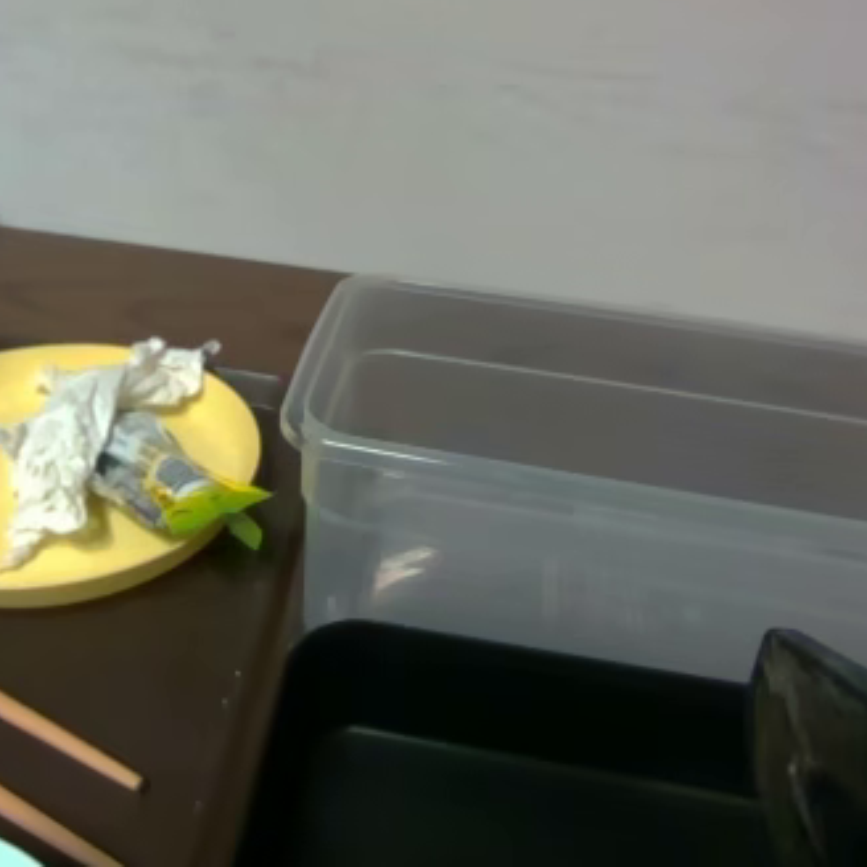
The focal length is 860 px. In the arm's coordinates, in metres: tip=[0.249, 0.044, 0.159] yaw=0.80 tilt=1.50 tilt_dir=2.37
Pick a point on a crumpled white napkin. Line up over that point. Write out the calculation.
Crumpled white napkin: pixel (77, 426)
Where the gripper would land: below the image
Offset right in the image ≈ -0.101 m
Offset up in the image ≈ 0.252 m
Image right, in the arm's axes = (cos(yaw), sin(yaw)) = (cos(0.80), sin(0.80)) = (0.697, 0.717)
Image up, in the arm's axes = (-sin(yaw), cos(yaw)) = (-0.717, 0.697)
Move = offset right × image right + offset up × image up = -0.101 × (0.697, 0.717) + 0.252 × (-0.717, 0.697) = (-0.251, 0.103) m
Target = tip + move = (0.249, 0.044) + (-0.251, 0.103) = (-0.002, 0.147) m
Length of the move = √((-0.251)² + 0.103²) = 0.271 m
Lined up to begin with (within 0.02 m)? 0.271 ≥ 0.02, so no
